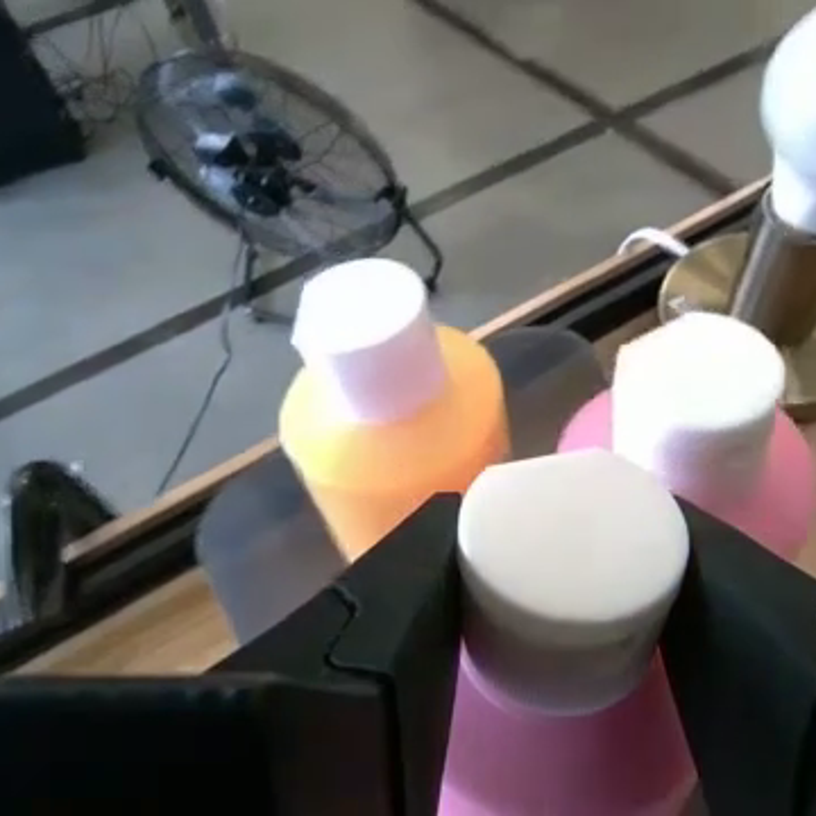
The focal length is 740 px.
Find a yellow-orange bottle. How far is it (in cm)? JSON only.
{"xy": [391, 415], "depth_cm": 15.2}
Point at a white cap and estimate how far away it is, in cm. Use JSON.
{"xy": [572, 524], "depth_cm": 8.5}
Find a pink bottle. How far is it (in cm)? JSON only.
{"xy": [567, 744], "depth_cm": 9.3}
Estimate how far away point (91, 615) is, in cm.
29.3
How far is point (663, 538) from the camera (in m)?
0.09
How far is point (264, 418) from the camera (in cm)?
150.1
